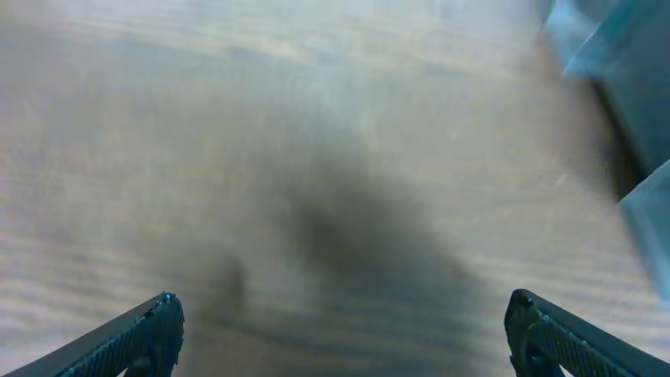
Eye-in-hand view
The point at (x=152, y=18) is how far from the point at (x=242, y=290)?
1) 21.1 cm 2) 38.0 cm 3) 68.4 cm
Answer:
1)
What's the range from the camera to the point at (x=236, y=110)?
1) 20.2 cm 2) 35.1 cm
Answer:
1)
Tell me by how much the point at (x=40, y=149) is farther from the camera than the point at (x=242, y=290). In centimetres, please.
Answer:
3.0 cm
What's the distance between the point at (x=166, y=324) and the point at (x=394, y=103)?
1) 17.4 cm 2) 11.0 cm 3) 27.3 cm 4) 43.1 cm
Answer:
1)
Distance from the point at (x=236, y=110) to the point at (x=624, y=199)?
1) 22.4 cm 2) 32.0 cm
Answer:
1)
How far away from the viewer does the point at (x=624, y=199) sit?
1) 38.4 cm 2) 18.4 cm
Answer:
2)
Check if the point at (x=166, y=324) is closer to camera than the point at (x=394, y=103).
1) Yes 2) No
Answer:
1)
